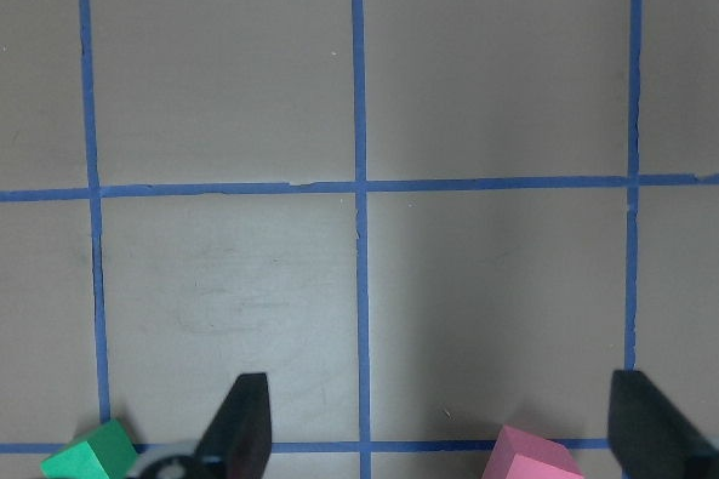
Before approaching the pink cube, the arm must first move 3.6 in right and 8.2 in down.
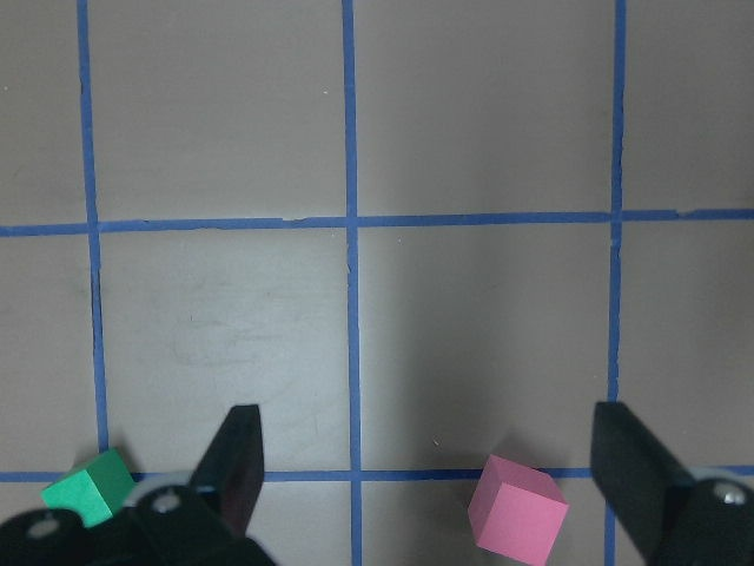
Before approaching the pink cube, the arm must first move 3.7 in right and 8.2 in down.
